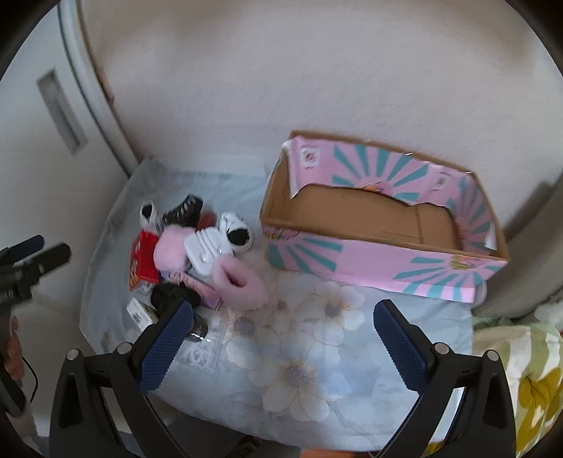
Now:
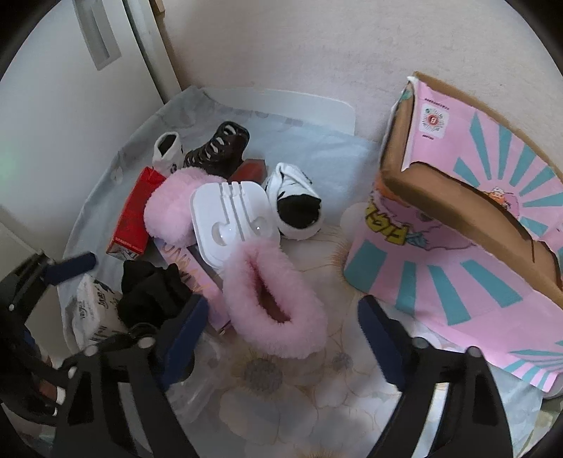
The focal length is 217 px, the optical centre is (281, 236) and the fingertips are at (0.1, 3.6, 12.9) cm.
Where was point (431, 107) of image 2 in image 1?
[307, 149]
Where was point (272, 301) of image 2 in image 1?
[237, 284]
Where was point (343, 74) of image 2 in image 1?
[250, 138]
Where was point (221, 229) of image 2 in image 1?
[203, 256]
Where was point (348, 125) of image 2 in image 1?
[260, 171]
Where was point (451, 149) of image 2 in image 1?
[326, 171]
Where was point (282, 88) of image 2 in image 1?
[212, 153]
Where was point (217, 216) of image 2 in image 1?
[199, 250]
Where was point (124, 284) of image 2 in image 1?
[157, 298]
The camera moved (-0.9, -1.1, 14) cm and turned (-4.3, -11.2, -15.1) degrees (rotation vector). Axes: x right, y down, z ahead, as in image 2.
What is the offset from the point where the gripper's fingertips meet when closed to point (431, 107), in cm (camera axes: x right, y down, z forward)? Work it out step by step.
Match in image 1: (307, 149)
Lens distortion: too large to triangulate
Depth by eye: about 13.2 cm
Right of the camera: about 13.4 cm
Down from the camera: about -11.5 cm
Offset = (right, down, depth) - fingertips = (13.4, -11.5, 13.2) - (0.1, 3.6, 12.9) = (13.3, -15.1, 0.3) cm
Between the fingers? no
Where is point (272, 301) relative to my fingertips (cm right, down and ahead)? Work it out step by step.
Match in image 1: (237, 284)
Lens distortion: small
Without the rotation = (237, 284) rotated by (4.3, 11.2, 15.1) degrees = (271, 259)
Disparity in y = 259 - 301 = -42 px
Pixels from centre = 259 - 236 = 23 px
Depth = (focal length * move down - pixels from centre * move ahead) / disparity = (217 * (-1.1) - 23 * 14) / (-42) = (-238.7 - 322) / (-42) = -560.7 / (-42) = 13.4 cm
Right of the camera = (x - centre x) * depth / focal length = (272 - 281) * 13.4 / 217 = -0.6 cm
Down from the camera = (y - centre y) * depth / focal length = (301 - 236) * 13.4 / 217 = 4.0 cm
Offset = (right, down, depth) - fingertips = (-0.6, 4.0, 13.4) - (0.1, 3.6, 12.9) = (-0.7, 0.4, 0.5) cm
Between the fingers? yes
